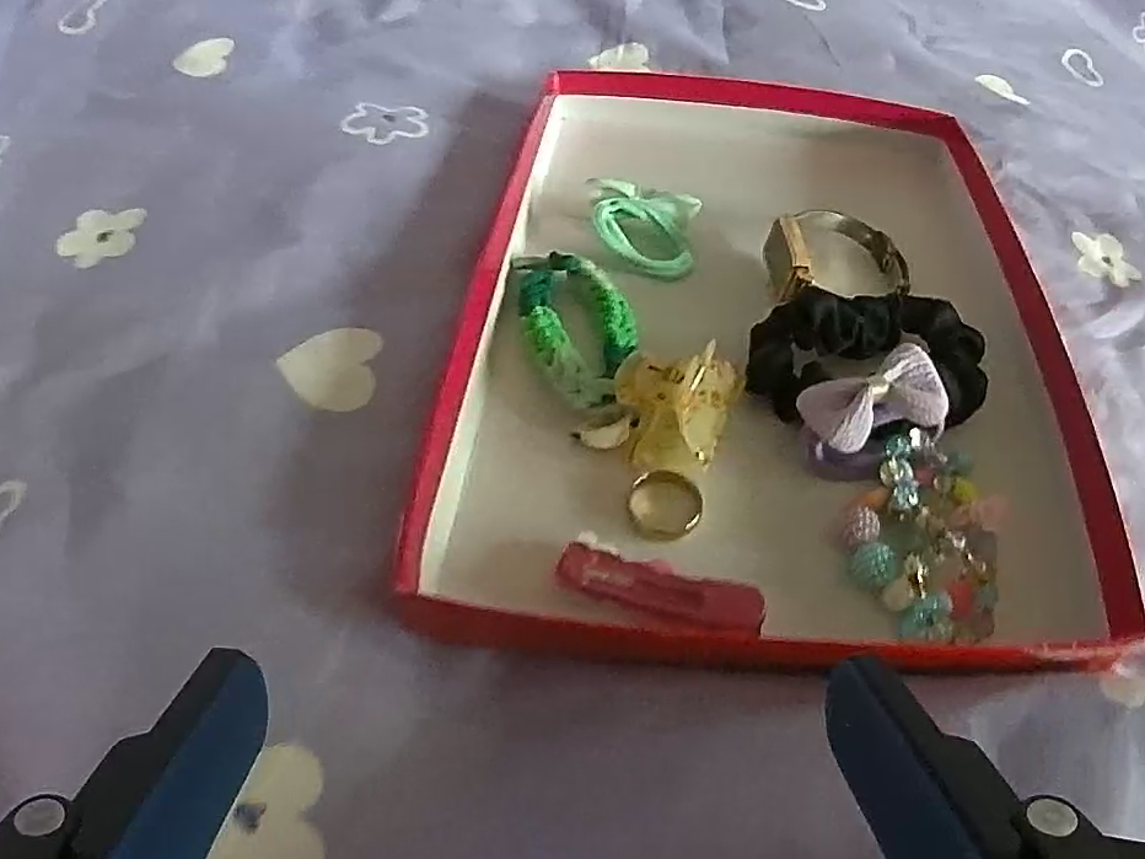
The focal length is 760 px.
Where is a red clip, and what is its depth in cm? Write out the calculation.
Position in the image: (591, 568)
Edge pixels: (557, 561), (764, 618)
Span in pixels = √((764 - 557)² + (618 - 561)²) = 215 px
True span ≈ 5.8 cm
Depth = focal length · true span / span in pixels = 760 · 5.8 / 215 = 20.5 cm
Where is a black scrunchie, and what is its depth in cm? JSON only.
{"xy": [816, 323], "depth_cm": 23.6}
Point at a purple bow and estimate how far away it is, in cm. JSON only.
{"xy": [843, 407], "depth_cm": 21.6}
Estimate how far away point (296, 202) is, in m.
0.30
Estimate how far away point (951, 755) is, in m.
0.08
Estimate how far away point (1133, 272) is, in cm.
29.6
